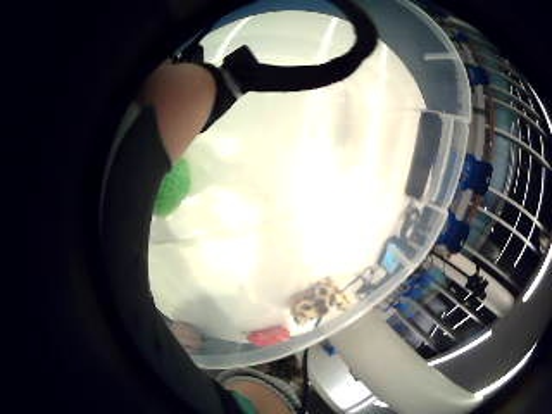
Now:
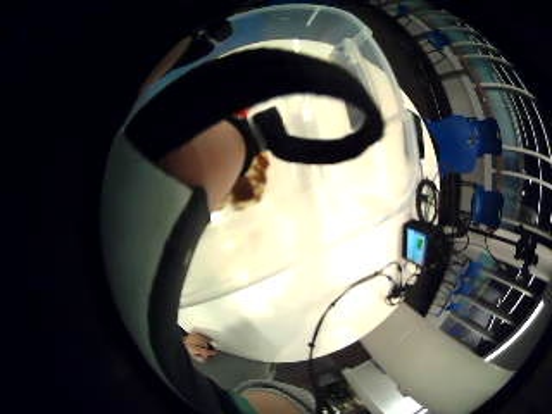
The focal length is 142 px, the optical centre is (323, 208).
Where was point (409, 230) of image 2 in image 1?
[390, 244]
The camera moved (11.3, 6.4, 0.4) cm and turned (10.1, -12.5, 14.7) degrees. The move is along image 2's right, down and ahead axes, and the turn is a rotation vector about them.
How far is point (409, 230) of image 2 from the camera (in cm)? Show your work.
Same point in image 1: (390, 244)
Lens distortion: too large to triangulate
Depth by eye ~ 35.7 cm
